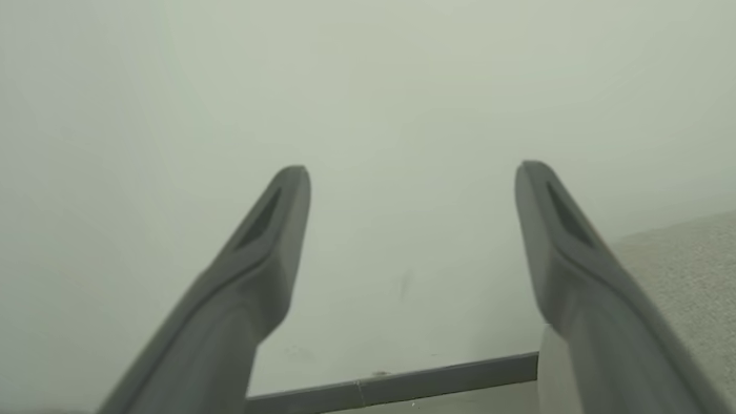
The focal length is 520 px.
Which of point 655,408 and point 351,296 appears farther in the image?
point 351,296

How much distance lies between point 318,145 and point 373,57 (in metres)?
0.13

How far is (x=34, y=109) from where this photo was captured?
68.0 centimetres

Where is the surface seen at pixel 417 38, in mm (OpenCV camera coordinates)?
(59, -192, 592)

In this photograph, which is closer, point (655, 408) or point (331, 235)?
point (655, 408)

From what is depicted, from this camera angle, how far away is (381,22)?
1.937ft

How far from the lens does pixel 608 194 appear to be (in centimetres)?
64.7

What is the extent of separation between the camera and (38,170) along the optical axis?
714 mm

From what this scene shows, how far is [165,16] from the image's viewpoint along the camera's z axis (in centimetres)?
61.5

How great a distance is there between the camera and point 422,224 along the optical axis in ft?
2.26

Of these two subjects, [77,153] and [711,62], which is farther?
[77,153]

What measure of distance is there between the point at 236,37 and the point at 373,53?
0.532 ft

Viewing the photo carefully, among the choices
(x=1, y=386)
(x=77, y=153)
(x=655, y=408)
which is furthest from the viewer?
(x=1, y=386)

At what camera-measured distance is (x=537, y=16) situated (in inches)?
22.34

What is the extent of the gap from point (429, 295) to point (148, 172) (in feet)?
1.36

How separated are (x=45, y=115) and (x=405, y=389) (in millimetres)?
626

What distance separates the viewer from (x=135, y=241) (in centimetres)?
74.3

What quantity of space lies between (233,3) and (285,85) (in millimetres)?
106

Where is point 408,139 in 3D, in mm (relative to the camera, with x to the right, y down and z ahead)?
(52, -84, 643)

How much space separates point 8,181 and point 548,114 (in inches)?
28.17

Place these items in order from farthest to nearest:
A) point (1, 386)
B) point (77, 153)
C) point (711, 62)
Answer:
point (1, 386)
point (77, 153)
point (711, 62)

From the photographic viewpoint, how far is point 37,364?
33.48 inches

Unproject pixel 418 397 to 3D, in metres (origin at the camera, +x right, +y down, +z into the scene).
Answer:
(0.081, 0.293, 0.799)
